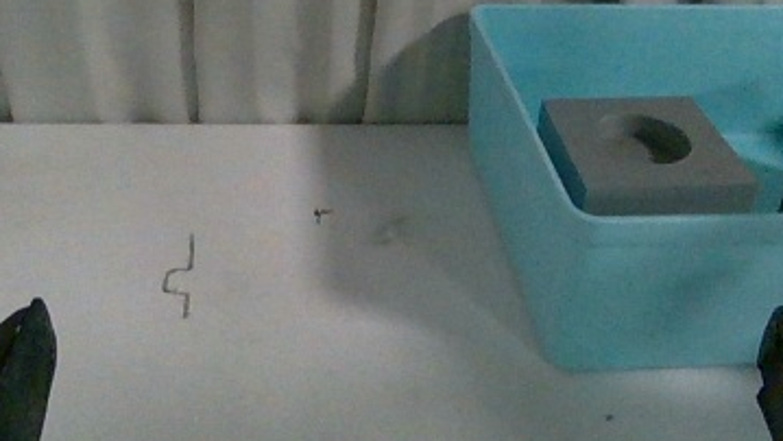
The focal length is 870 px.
left/right shift for the blue box at x=666, y=289: right by 16cm
the cube at x=627, y=153 sideways correction: right by 17cm
the blue box at x=666, y=289 depth along approach from fingertips: 24cm
fingers to the cube at x=627, y=153 forward along the tool axis: 33cm
